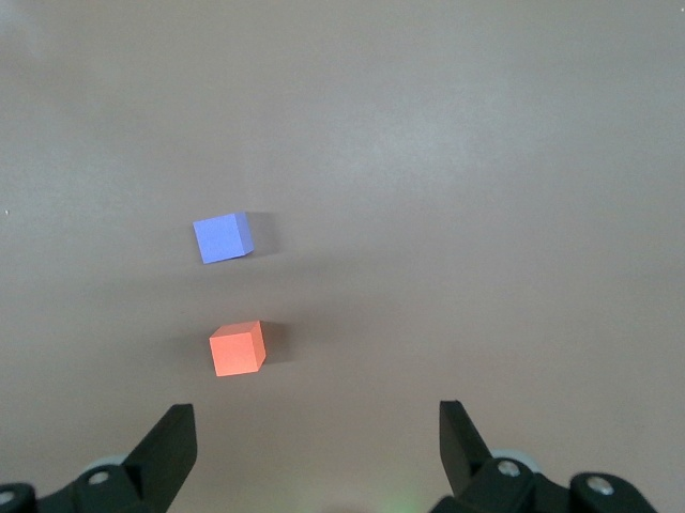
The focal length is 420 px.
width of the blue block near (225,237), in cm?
7.3 cm
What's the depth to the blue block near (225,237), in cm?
57.2 cm
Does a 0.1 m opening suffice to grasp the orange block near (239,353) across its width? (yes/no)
yes
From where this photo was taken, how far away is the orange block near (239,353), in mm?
607 mm
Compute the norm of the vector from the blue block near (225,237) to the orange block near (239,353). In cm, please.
17.2 cm
